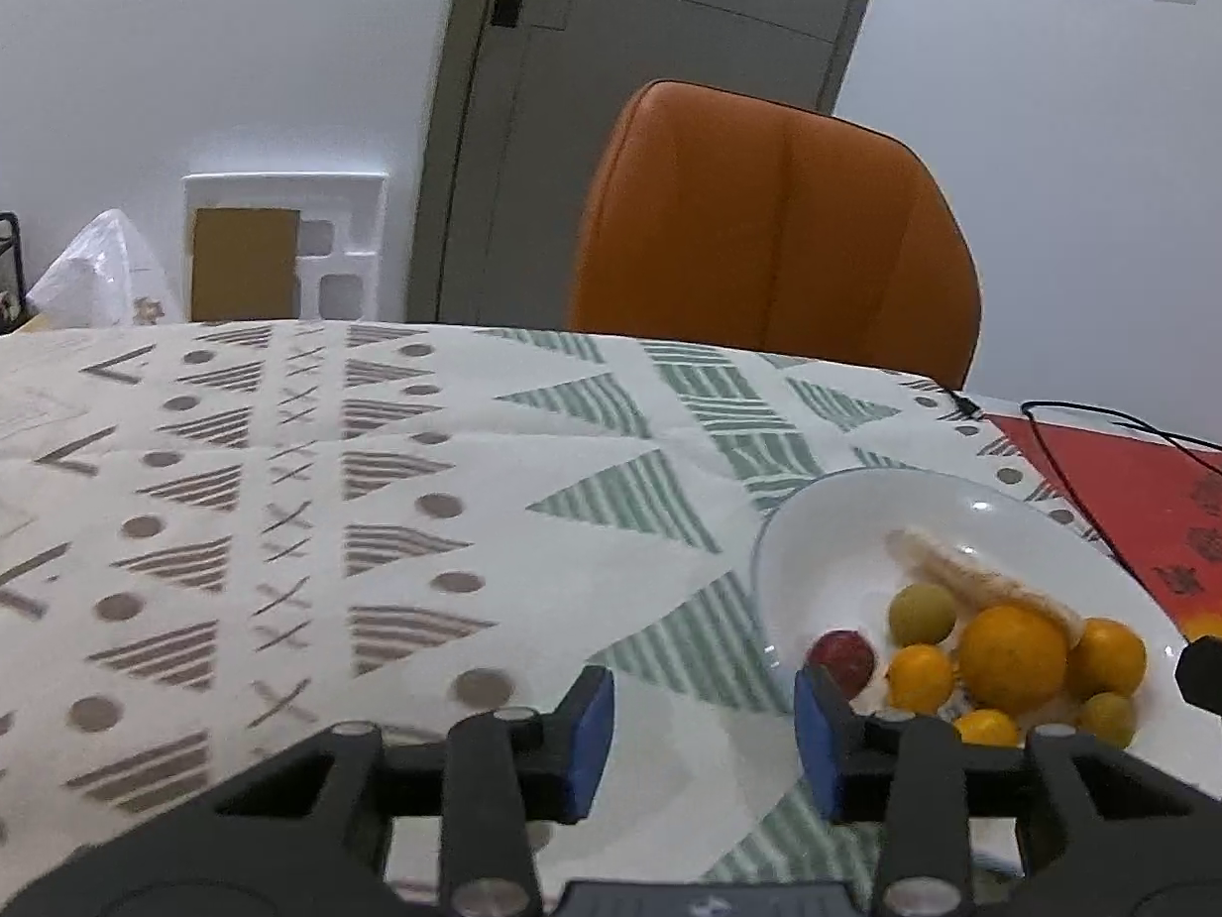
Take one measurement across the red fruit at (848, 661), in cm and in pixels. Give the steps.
Physical size ≈ 2.3 cm
Endpoints: (821, 636), (869, 680)
Size in pixels = √((869 - 821)² + (680 - 636)²) = 65 px
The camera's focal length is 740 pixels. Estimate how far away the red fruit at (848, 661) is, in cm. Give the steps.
Distance = focal length · physical size / size in pixels = 740 · 2.3 / 65 = 26.2 cm
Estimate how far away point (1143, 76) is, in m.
0.796
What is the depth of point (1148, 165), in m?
0.824
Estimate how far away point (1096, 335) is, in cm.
95.2
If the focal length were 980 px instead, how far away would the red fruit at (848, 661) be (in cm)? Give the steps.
Distance = focal length · physical size / size in pixels = 980 · 2.3 / 65 = 34.7 cm
